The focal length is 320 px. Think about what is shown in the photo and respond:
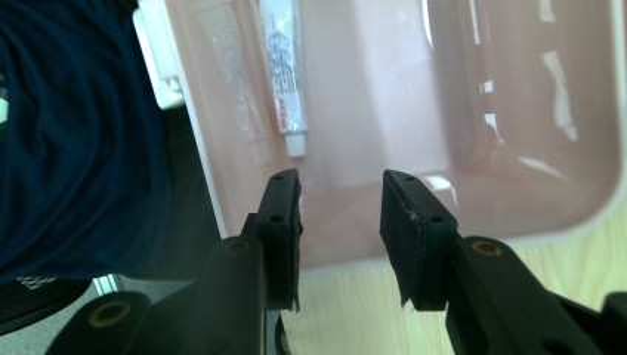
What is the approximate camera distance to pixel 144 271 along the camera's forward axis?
0.361 meters

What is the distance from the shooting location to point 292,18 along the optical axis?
23.1 centimetres

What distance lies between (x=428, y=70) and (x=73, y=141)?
312 mm

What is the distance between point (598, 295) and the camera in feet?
0.826

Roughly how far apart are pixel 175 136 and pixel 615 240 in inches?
15.36

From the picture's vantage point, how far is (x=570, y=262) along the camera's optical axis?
25.0 centimetres

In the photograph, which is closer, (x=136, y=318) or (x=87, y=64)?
(x=136, y=318)

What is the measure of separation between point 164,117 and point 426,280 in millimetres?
312

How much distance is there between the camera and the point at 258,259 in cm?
6.7

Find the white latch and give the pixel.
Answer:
(158, 62)

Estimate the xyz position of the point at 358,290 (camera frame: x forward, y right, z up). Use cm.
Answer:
(28.1, 4.0, -10.0)

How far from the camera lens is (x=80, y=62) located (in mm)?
290

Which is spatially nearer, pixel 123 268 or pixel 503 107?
pixel 503 107

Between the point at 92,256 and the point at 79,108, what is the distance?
0.513 feet

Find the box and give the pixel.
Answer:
[518,89]

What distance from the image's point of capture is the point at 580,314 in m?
0.062

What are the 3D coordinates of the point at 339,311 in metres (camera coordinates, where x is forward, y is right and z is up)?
(0.288, 0.024, -0.121)

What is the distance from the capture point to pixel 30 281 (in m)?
0.415

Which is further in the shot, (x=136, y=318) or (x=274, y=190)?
(x=274, y=190)

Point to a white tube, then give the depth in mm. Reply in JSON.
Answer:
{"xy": [286, 70], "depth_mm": 237}
